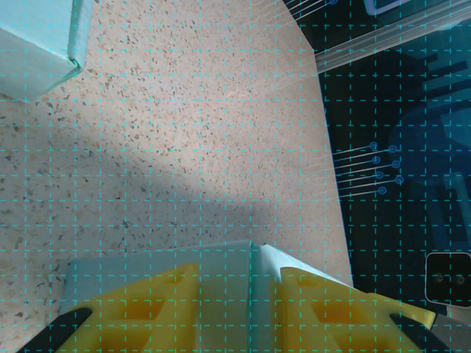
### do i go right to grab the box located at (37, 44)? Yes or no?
No.

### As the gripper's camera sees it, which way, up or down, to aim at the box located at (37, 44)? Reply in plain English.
In the picture, up.

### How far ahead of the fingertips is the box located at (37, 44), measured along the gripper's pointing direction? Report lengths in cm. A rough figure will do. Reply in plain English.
I'd say 4 cm.

